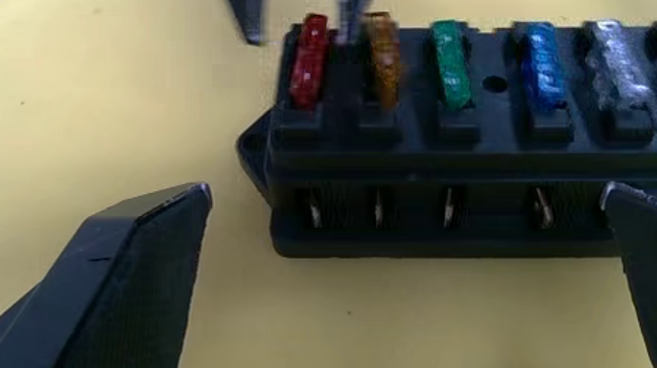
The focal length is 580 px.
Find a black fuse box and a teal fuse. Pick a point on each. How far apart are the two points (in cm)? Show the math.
Black fuse box: at (496, 178), depth ≈ 11.4 cm
Teal fuse: at (448, 40), depth ≈ 12.1 cm
Gap in the image plane ≈ 3.0 cm
Depth gap = 12.1 − 11.4 = 0.7 cm
Distance = √(gap in the image plane² + depth gap²) = √(3.0² + 0.7²) = 3.1 cm
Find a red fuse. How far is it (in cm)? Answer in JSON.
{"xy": [312, 44], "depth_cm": 11.9}
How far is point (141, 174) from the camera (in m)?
0.140
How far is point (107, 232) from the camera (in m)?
0.073
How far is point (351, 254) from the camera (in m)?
0.126
